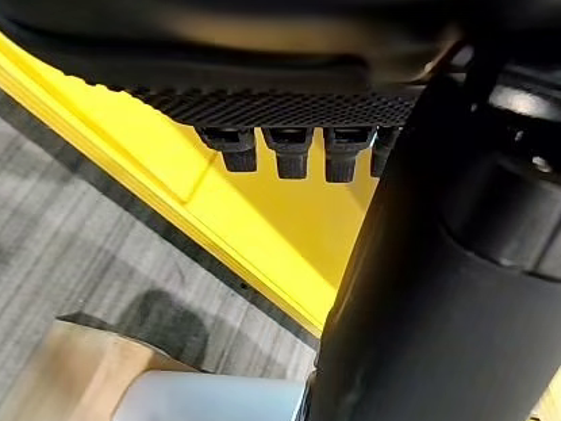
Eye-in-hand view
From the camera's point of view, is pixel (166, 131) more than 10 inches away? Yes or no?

yes

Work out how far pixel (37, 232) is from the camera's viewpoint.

~24.9 inches

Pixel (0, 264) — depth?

~23.7 inches

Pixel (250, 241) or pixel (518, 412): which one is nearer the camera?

pixel (518, 412)

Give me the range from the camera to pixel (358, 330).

~2.6 inches

